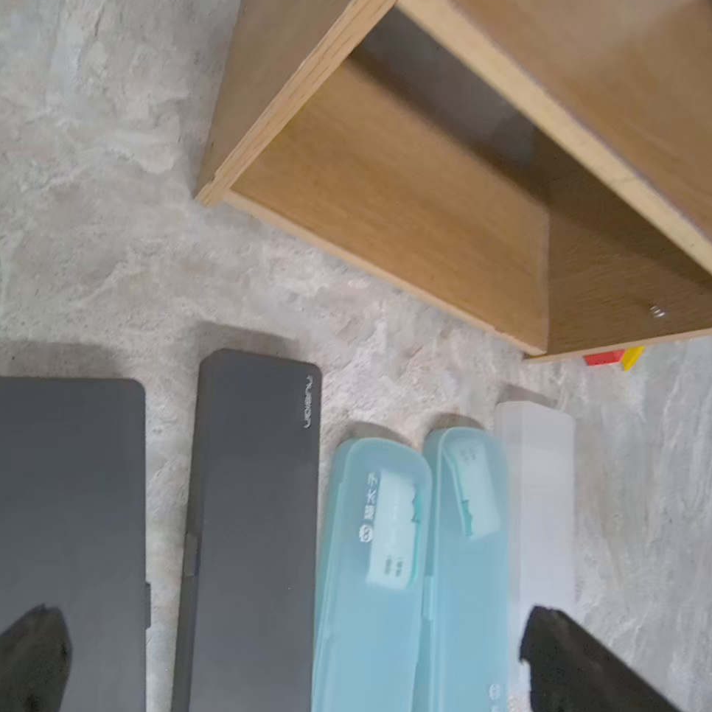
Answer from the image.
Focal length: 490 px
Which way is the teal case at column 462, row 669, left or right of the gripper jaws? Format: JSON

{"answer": "right"}

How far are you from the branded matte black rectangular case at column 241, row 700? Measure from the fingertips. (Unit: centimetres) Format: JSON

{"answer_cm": 18.3}

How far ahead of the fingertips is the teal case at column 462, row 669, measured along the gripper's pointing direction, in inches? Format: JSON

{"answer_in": 5.4}

